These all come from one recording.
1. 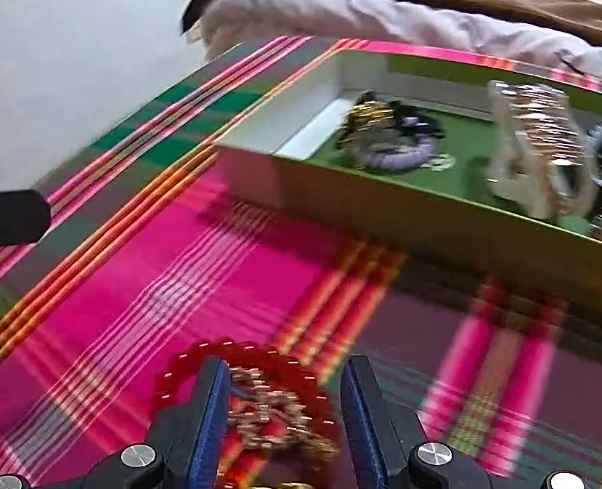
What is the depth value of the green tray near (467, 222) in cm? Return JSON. {"value_cm": 17.2}
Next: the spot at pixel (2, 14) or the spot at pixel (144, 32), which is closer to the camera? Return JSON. {"value": "spot at pixel (2, 14)"}
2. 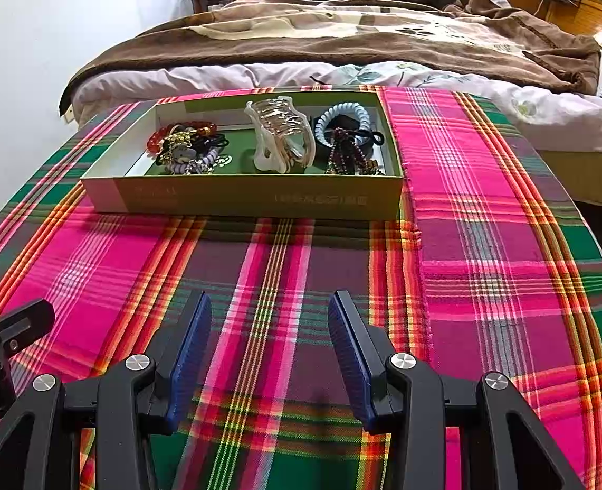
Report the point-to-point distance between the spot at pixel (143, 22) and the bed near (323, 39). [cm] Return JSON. {"value_cm": 154.6}
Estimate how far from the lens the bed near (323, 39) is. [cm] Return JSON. {"value_cm": 77.7}
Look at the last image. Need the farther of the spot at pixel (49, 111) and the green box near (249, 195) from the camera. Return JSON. {"value": "spot at pixel (49, 111)"}
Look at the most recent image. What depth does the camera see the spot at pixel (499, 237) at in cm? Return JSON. {"value_cm": 19.6}
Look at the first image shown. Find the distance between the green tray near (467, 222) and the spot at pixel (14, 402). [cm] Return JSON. {"value_cm": 21.7}
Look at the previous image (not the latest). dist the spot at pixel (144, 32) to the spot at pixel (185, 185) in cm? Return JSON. {"value_cm": 134.5}
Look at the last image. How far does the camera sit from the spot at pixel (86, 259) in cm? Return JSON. {"value_cm": 20.3}
